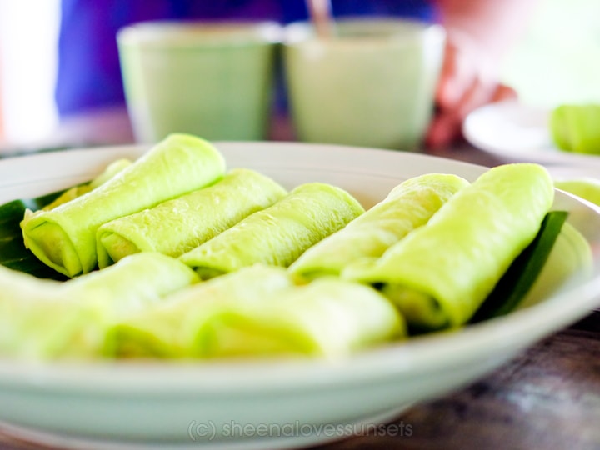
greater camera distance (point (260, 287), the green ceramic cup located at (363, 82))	green ceramic cup located at (363, 82)
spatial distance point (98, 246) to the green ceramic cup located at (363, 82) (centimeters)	27.4
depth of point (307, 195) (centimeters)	41.6
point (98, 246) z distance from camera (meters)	0.396
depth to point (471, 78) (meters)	0.763
